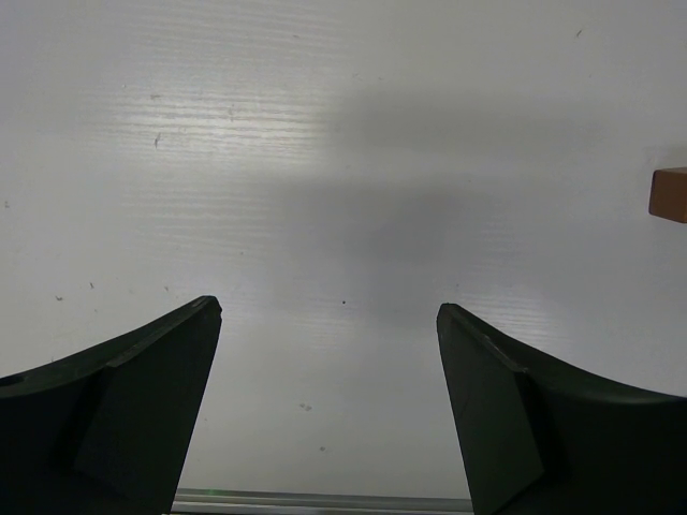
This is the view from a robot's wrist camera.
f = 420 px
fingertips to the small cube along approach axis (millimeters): 122
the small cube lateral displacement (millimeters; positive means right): +208
